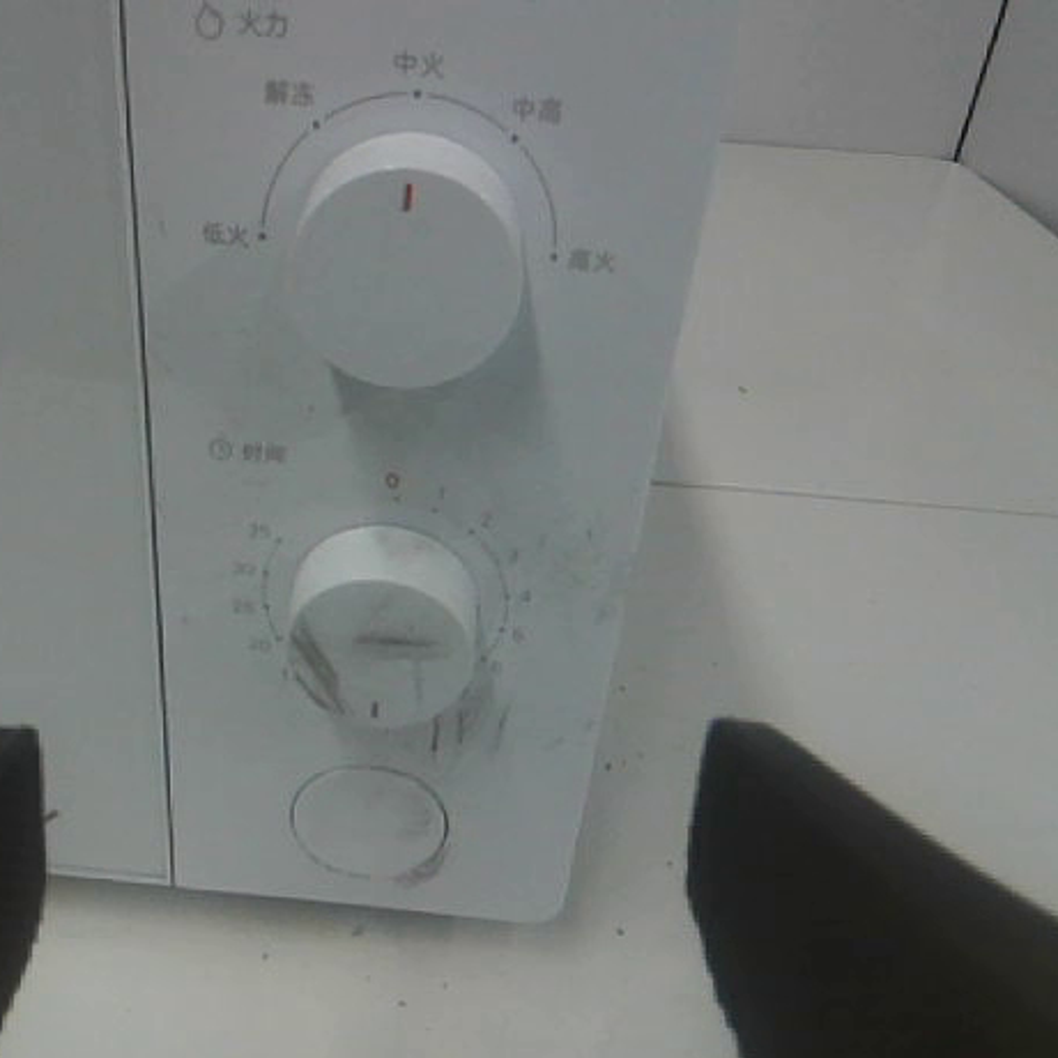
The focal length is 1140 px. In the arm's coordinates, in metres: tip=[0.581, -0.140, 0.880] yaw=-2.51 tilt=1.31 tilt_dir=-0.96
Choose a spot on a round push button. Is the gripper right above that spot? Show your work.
Round push button: pixel (371, 826)
Where the gripper would land: below the image
Offset right in the image ≈ 0.012 m
Offset up in the image ≈ 0.091 m
Image right, in the arm's axes = (cos(yaw), sin(yaw)) = (cos(-2.51), sin(-2.51)) = (-0.807, -0.590)
Image up, in the arm's axes = (-sin(yaw), cos(yaw)) = (0.590, -0.807)
Move = offset right × image right + offset up × image up = 0.012 × (-0.807, -0.590) + 0.091 × (0.590, -0.807) = (0.044, -0.081) m
Target = tip + move = (0.581, -0.140) + (0.044, -0.081) = (0.625, -0.221) m
Length of the move = √(0.044² + (-0.081)²) = 0.092 m
Lined up (within 0.02 m)? 0.092 ≥ 0.02, so no
